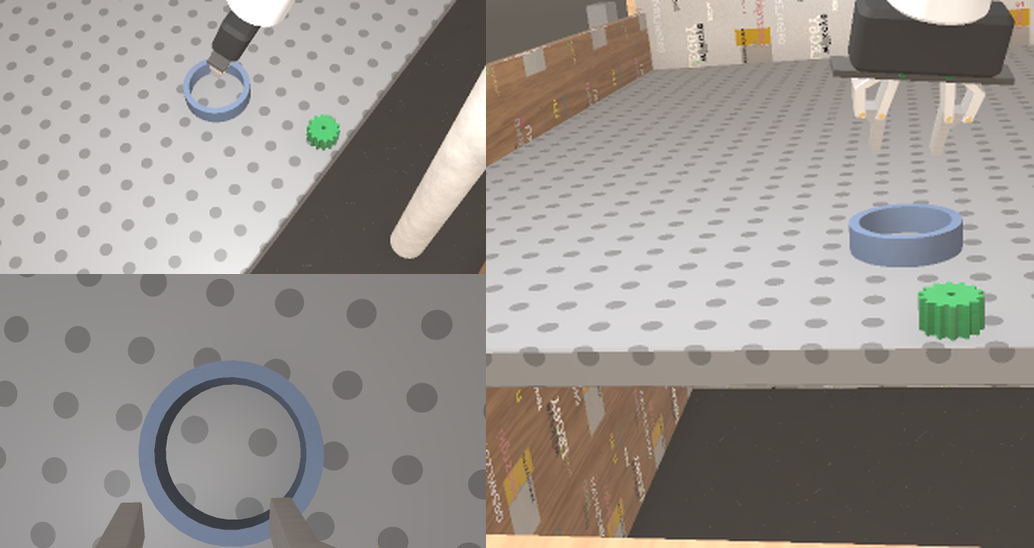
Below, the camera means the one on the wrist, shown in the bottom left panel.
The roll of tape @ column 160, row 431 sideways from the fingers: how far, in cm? Just about 2cm to the left.
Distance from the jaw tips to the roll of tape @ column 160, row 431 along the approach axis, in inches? I'd say 3in.
